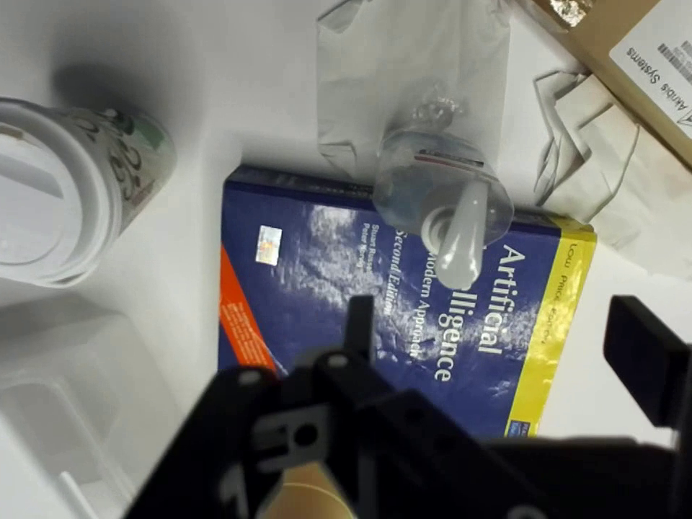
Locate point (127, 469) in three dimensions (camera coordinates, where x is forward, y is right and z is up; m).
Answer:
(0.352, -0.139, -0.135)

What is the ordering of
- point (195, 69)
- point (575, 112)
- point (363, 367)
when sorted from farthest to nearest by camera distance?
point (195, 69) → point (575, 112) → point (363, 367)

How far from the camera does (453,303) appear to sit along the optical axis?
1.134 feet

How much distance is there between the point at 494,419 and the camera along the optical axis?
0.376 m

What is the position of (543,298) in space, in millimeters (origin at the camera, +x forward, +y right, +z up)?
(338, 130, -26)

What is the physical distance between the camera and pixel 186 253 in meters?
0.397

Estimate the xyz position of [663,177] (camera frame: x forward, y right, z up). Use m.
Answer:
(0.321, 0.202, 0.052)

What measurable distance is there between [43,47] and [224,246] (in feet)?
0.548

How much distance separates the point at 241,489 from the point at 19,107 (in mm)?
225

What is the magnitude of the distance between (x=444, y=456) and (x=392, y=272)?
10.22 inches

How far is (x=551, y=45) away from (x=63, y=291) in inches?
15.14

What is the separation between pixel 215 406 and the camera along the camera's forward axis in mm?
105

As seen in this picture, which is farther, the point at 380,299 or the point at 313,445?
the point at 380,299

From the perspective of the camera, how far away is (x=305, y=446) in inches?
4.64

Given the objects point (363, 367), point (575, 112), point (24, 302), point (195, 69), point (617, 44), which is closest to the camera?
point (363, 367)

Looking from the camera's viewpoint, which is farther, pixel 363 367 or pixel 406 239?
pixel 406 239

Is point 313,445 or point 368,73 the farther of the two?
point 368,73

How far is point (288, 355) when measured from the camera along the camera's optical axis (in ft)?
1.210

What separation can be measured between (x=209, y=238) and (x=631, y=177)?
0.289 m

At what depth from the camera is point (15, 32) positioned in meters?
0.346

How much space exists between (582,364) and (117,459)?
0.336m

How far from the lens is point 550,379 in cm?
35.9

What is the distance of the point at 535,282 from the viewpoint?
1.098ft
